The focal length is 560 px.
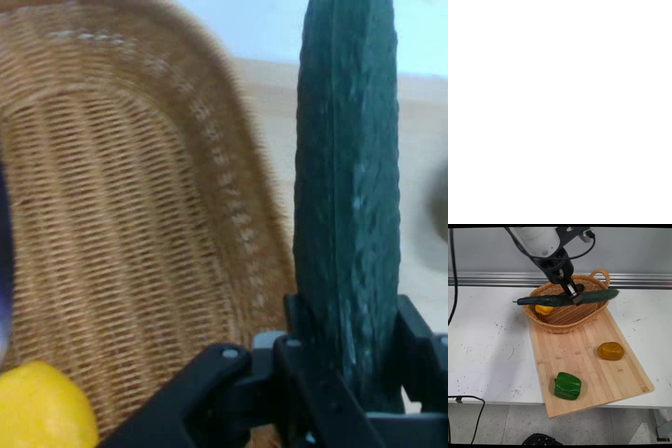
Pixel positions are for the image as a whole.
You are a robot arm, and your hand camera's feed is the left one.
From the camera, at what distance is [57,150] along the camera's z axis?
41.0 cm

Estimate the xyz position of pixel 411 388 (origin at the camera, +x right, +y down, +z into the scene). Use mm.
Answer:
(49, 43, 145)

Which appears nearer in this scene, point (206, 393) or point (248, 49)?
point (206, 393)

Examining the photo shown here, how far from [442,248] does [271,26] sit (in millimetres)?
203

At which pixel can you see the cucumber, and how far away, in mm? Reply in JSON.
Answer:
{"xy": [346, 206], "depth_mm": 153}

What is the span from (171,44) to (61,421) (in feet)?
0.784

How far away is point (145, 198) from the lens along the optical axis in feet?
1.308

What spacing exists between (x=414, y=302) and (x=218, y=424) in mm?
285

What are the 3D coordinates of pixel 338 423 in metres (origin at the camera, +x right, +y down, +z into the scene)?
(0.020, 0.034, 0.096)

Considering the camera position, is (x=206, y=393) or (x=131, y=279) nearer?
(x=206, y=393)

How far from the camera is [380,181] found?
0.512ft

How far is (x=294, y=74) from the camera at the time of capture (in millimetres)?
409

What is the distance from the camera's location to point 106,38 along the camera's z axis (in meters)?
0.397

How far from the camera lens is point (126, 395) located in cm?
37.3

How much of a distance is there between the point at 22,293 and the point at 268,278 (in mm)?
169

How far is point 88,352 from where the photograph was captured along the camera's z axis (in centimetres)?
38.0

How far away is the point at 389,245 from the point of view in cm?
15.7

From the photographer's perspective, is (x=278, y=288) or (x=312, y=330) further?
(x=278, y=288)
